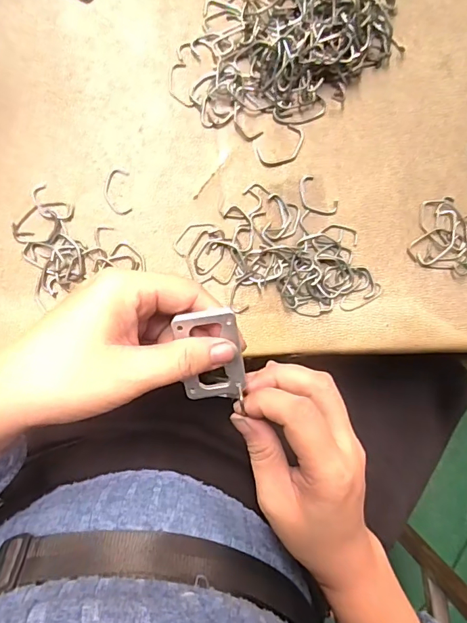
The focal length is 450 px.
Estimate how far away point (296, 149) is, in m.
0.315
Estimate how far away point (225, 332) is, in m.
0.233
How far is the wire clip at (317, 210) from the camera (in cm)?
31.9
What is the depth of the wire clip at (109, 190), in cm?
30.8
